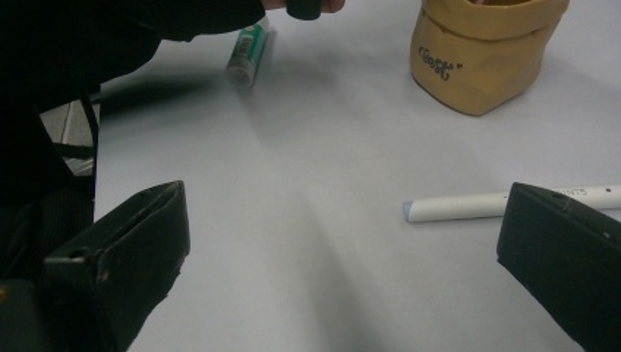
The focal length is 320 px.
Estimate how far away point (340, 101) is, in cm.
25.3
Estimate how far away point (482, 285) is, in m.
0.154
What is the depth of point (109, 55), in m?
0.230
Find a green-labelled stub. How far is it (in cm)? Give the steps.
Location: (248, 52)
Edge pixels: (234, 46), (261, 55)
Apparent span = √((261 − 234)² + (55 − 46)²) = 28 px
Physical span ≈ 2.4 cm
Depth = focal length × physical span ÷ apparent span = 320 × 2.4 ÷ 28 = 27.4 cm
